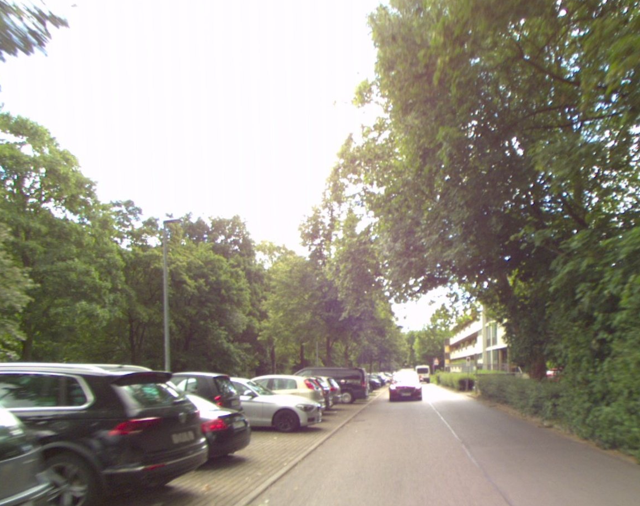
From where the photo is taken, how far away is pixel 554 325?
9859mm

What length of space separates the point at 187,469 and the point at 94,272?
953 inches

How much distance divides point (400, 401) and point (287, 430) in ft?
45.7

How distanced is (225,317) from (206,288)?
8.24 ft

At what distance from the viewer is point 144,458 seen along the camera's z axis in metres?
5.30

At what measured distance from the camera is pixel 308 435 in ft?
42.5

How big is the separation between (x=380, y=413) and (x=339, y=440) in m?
7.98

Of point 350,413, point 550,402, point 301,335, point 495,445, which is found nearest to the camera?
point 495,445

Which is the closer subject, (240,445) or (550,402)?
(240,445)

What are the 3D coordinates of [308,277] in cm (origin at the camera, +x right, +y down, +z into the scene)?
(-44, 140, 2803)

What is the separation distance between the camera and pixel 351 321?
28.8 meters

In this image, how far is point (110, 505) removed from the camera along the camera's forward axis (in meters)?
5.05

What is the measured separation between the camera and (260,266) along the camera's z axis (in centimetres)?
4402

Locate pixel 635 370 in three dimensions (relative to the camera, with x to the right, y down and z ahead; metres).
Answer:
(4.28, 1.50, 6.11)

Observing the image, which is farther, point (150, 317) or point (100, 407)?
point (150, 317)

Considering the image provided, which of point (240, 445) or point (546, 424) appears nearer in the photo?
point (240, 445)

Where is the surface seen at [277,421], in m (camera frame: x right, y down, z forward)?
(-1.12, 4.33, 12.75)

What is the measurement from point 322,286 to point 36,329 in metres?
15.9

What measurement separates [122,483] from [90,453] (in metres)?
0.43

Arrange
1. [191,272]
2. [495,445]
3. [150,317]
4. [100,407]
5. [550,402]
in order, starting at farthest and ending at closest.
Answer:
[191,272]
[150,317]
[550,402]
[495,445]
[100,407]

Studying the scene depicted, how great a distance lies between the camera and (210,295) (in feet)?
118

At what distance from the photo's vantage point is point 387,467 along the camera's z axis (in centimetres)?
804

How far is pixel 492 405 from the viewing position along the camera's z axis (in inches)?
769
